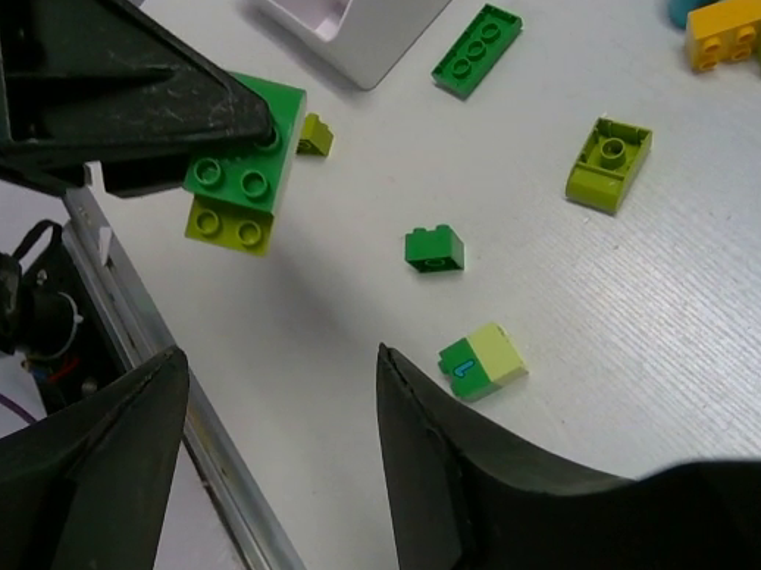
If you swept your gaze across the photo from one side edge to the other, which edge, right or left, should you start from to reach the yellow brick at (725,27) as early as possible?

Right.

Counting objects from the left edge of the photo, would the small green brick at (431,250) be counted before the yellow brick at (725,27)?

Yes.

